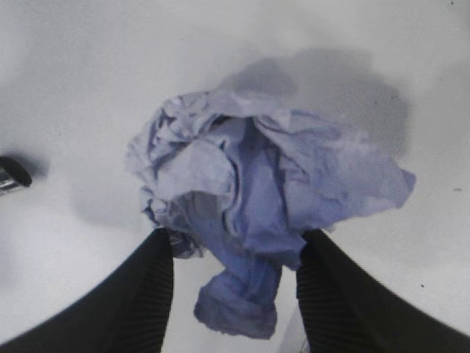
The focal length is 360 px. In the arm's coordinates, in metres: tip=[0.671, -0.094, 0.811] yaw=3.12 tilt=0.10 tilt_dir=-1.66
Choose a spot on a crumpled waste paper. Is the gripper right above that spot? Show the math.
Crumpled waste paper: at (250, 177)
Going straight down, the gripper lands at: (233, 238)
Gap right in the picture ≈ 0.004 m
Gap up in the picture ≈ 0.029 m
Picture right, in the arm's axes = (cos(yaw), sin(yaw)) = (cos(3.12), sin(3.12)) = (-1.000, 0.022)
Picture up, in the arm's axes = (-sin(yaw), cos(yaw)) = (-0.022, -1.000)
Move = gap right × picture right + gap up × picture up = 0.004 × (-1.000, 0.022) + 0.029 × (-0.022, -1.000) = (-0.005, -0.029) m
Target = tip + move = (0.671, -0.094) + (-0.005, -0.029) = (0.666, -0.123) m
Distance to move = √((-0.005)² + (-0.029)²) = 0.029 m
Lined up (within 0.02 m)? 0.029 ≥ 0.02, so no
